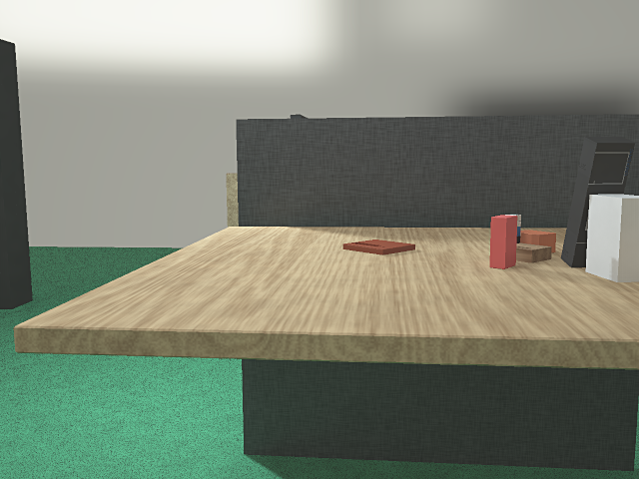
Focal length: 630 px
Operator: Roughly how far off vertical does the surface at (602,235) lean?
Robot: Approximately 0 degrees.
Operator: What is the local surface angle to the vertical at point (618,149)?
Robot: Approximately 16 degrees.
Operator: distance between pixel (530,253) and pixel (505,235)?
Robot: Approximately 9.0 centimeters.
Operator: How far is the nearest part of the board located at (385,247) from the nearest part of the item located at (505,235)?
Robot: Approximately 19.4 centimeters.
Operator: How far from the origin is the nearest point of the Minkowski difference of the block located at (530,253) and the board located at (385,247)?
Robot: Approximately 16.6 centimeters.
